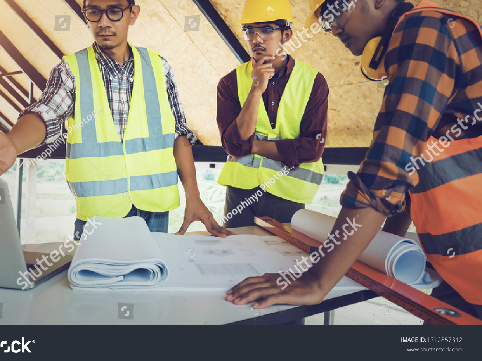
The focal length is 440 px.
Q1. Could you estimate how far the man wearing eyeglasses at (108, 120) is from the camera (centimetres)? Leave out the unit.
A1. 147

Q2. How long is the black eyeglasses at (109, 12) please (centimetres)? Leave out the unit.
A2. 16

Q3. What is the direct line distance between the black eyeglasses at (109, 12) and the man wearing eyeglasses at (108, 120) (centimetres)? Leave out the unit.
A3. 36

